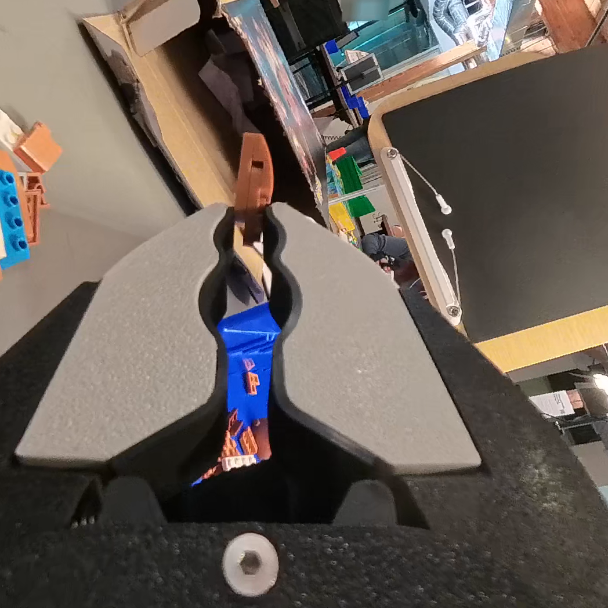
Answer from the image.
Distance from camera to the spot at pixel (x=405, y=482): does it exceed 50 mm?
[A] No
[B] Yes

B

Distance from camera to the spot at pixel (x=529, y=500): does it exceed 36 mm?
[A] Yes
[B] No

A

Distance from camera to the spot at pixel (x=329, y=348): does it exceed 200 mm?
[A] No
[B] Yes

A

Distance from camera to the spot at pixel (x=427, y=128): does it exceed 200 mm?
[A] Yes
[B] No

A

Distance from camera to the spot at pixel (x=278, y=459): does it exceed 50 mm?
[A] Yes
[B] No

A

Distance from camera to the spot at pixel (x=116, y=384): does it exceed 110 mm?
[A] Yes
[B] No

B

